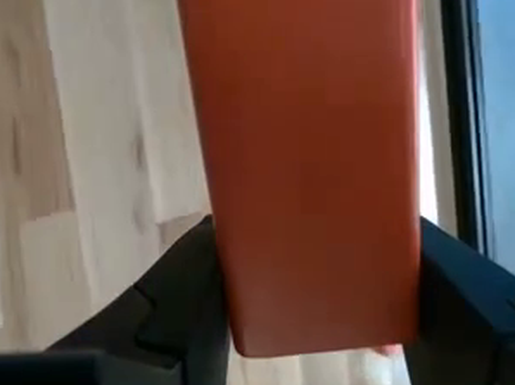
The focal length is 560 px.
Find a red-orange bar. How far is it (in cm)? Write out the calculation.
Position in the image: (296, 0)
Endpoints: (205, 155), (416, 129)
Apparent span = sqrt((416 - 205)^2 + (155 - 129)^2) = 213 px
Physical span ≈ 3.0 cm
Depth = focal length * physical span / apparent span = 560 * 3.0 / 213 = 7.9 cm
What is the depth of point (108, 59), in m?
0.302
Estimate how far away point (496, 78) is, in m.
1.965
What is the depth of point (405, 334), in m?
0.086
